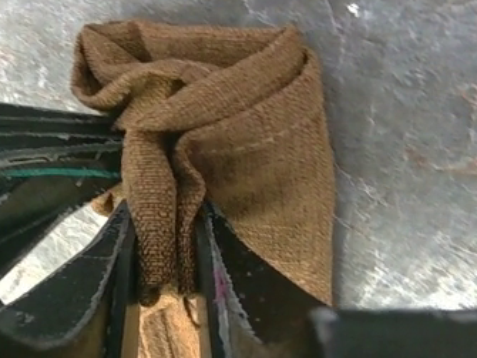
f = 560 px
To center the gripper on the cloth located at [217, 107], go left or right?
Measured against the claw, the cloth located at [217, 107] lies right.
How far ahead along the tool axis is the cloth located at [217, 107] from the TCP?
The approach-axis offset between the TCP and the cloth located at [217, 107] is 8 mm.
